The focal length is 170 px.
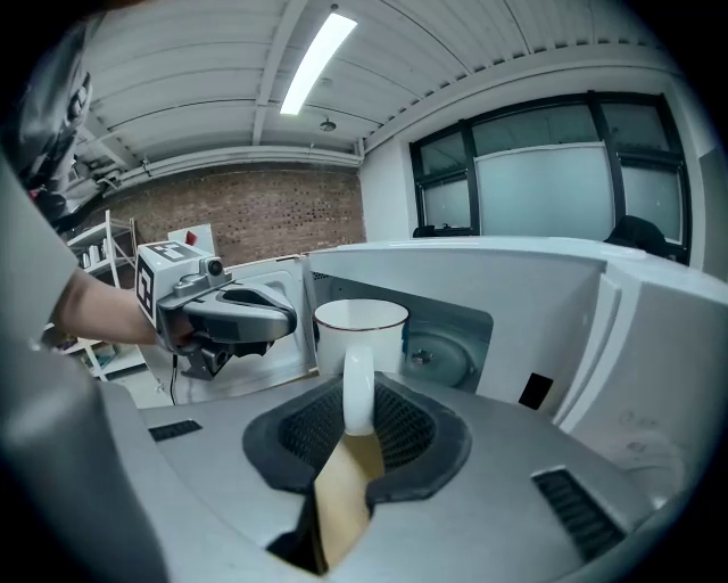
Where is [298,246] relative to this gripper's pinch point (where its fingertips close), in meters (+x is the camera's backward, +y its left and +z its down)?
(-2.705, 1.033, -0.798)

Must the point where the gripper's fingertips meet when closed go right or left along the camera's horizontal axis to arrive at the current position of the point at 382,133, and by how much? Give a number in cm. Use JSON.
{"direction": "right", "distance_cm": 38.5}

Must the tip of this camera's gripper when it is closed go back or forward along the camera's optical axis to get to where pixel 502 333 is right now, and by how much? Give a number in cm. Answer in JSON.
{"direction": "back", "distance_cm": 2.2}

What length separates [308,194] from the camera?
2.705 metres

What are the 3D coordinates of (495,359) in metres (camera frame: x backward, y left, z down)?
(-0.089, -0.086, 0.044)

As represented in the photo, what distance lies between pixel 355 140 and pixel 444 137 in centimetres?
153.1

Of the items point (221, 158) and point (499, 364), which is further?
point (221, 158)

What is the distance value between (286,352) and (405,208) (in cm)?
276.4

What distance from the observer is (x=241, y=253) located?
2330mm

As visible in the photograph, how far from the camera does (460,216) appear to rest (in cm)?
216.7

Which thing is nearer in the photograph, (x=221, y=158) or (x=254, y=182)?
(x=221, y=158)

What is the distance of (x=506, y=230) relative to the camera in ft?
5.622

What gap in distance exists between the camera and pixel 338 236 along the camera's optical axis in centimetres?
317.5

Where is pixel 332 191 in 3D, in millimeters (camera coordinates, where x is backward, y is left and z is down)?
(-2929, 495, -1820)

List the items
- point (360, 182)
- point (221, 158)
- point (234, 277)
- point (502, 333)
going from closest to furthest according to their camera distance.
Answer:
point (502, 333) < point (234, 277) < point (221, 158) < point (360, 182)

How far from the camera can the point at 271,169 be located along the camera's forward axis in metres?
2.280

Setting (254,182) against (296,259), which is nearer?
(296,259)

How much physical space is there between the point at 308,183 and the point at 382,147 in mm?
1424

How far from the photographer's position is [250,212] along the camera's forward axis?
2282mm

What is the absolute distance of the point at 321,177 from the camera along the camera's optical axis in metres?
2.750

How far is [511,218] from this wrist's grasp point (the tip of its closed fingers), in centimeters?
257.9

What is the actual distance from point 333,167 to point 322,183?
42.5 centimetres

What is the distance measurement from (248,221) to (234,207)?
0.988ft

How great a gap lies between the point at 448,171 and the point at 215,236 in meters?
3.512

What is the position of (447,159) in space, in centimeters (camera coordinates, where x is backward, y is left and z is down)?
(-204.8, -131.1, -193.7)

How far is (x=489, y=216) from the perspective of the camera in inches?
72.25

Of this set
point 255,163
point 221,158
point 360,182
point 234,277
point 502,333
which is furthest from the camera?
point 360,182
